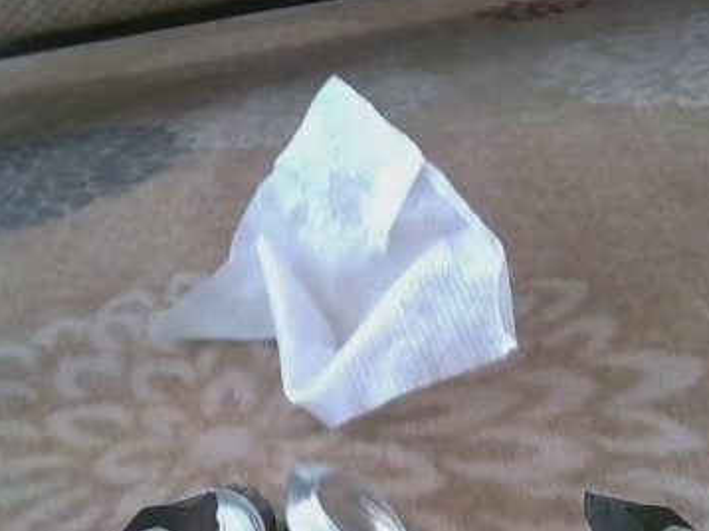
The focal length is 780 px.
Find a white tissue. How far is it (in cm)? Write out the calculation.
Position in the image: (363, 264)
Opposite edges: (287, 398), (447, 178)
Size in the image = sqrt((447 - 287)^2 + (398 - 178)^2) = 272 px
Actual size ≈ 13.0 cm
Distance from the camera = focal length * actual size / size in the image = 780 * 13.0 / 272 = 37.3 cm
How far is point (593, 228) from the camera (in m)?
0.521
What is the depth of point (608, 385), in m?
0.370
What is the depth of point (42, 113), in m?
1.190
